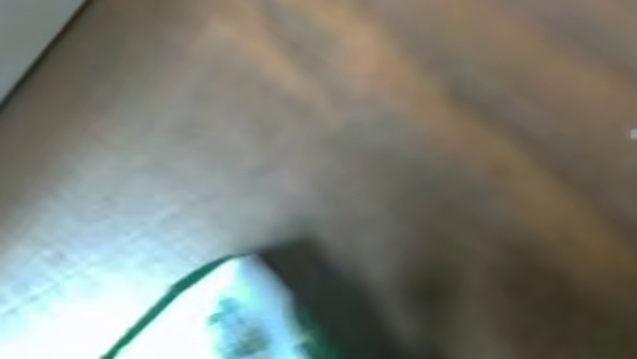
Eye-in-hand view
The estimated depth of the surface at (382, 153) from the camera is 15 centimeters.
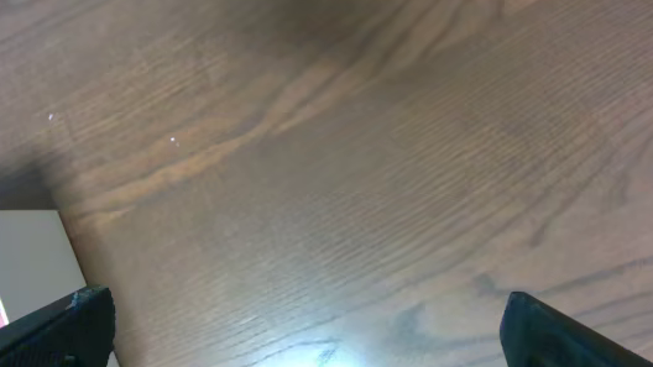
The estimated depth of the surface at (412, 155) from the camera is 34 centimeters.
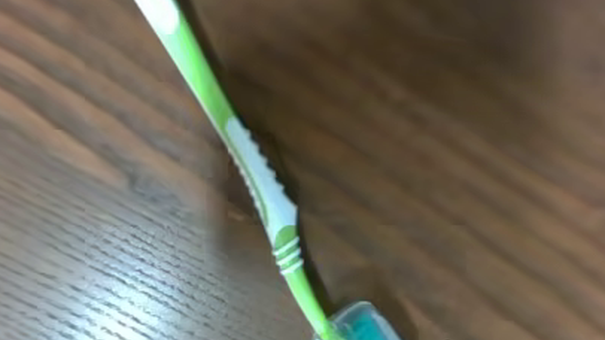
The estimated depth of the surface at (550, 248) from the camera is 17 centimeters.
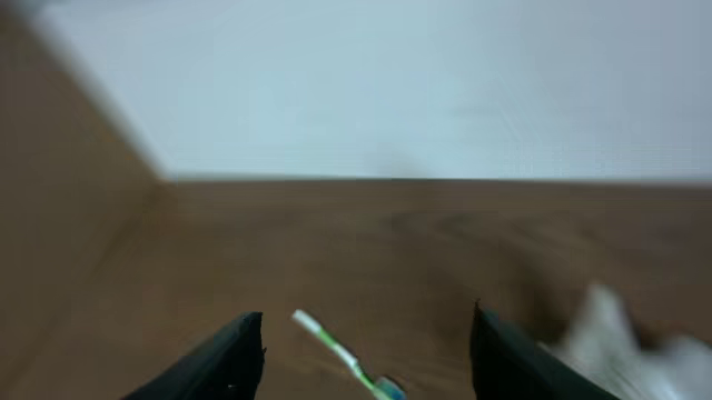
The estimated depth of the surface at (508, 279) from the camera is 50 centimeters.
